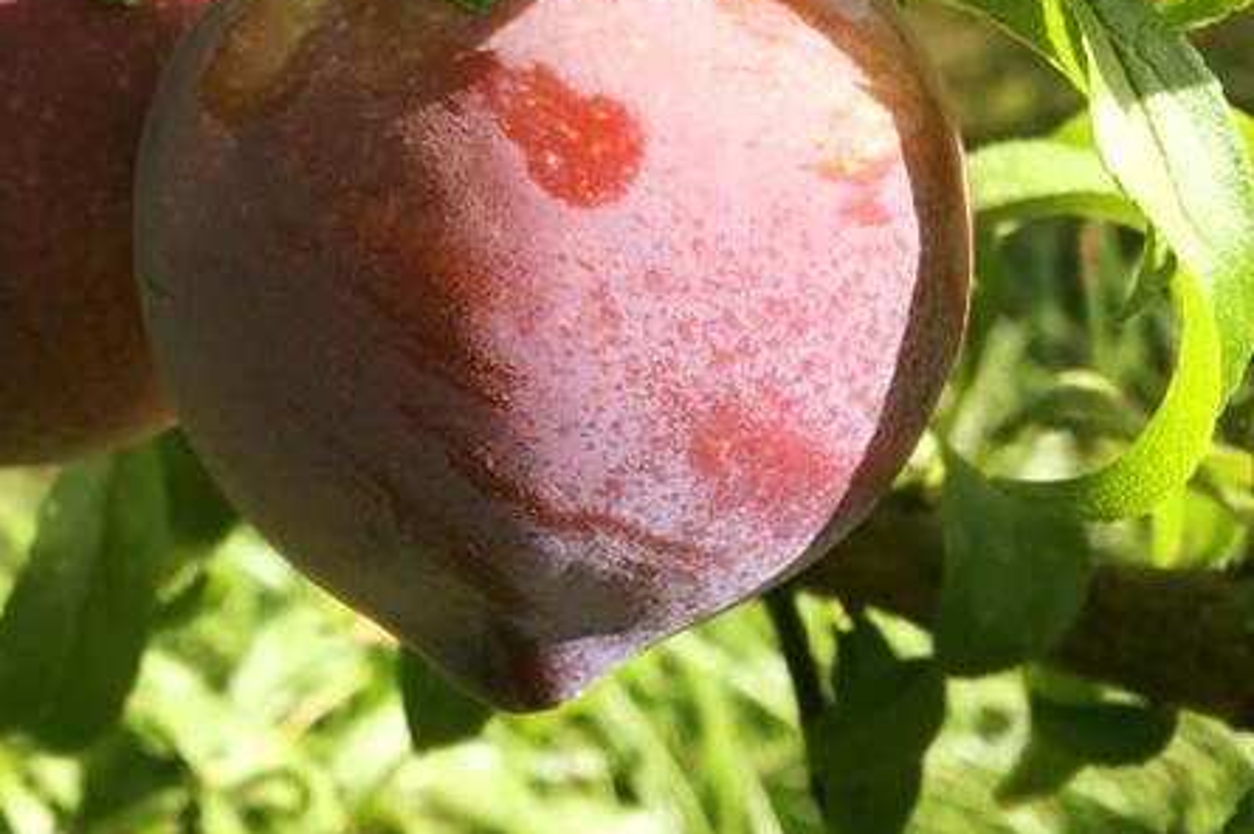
- How far back from the lens is the plum at pixel x=553, y=271?
- 26.8 cm
- What depth would a depth sensor at the camera report for point x=1044, y=548?
- 34.0 cm
- Distance between the plum at pixel x=553, y=271 and point x=1044, y=548 please
- 9.0 cm
- distance from camera to point x=308, y=460?
- 27.6 cm
- Judging from the image, how far is point x=308, y=460 from point x=460, y=390?
- 1.3 cm
